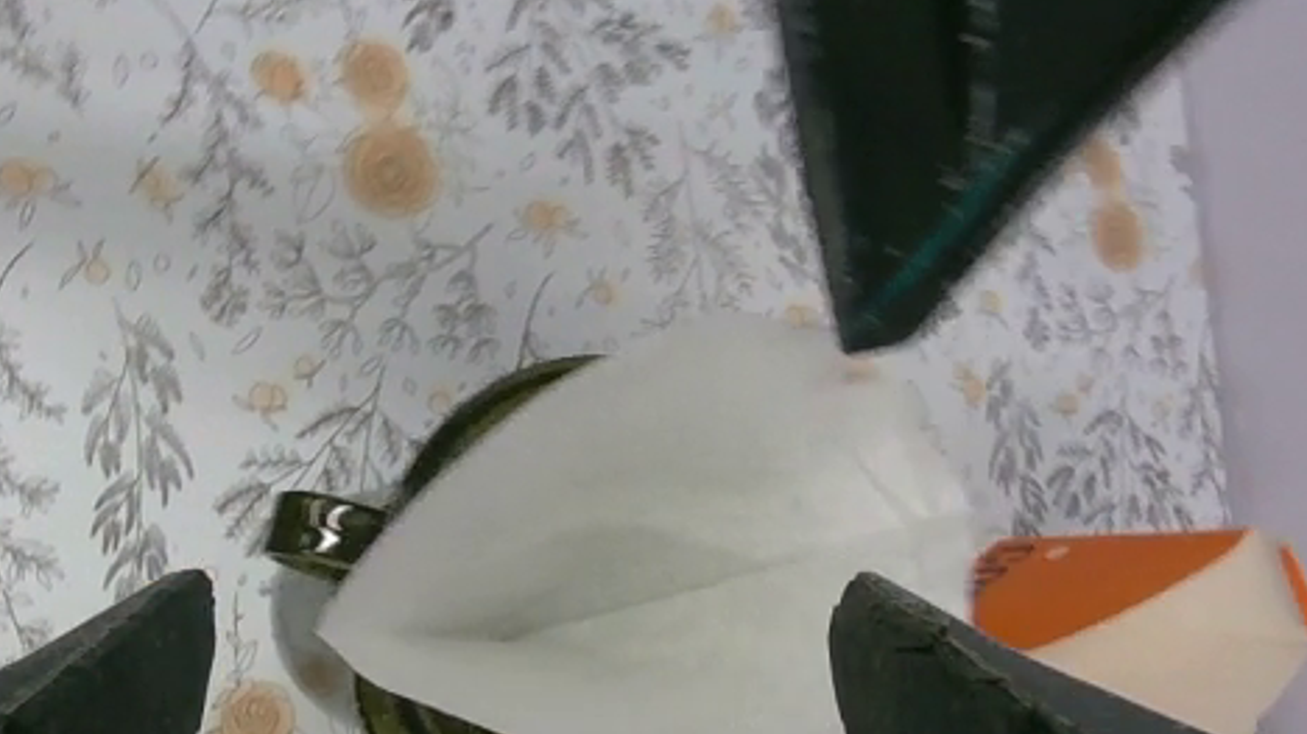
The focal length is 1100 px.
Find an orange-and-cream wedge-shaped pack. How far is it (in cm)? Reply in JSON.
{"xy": [1188, 623], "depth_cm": 40.9}
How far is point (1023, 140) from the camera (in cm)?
15.6
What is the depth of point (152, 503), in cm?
39.2
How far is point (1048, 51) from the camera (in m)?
0.147
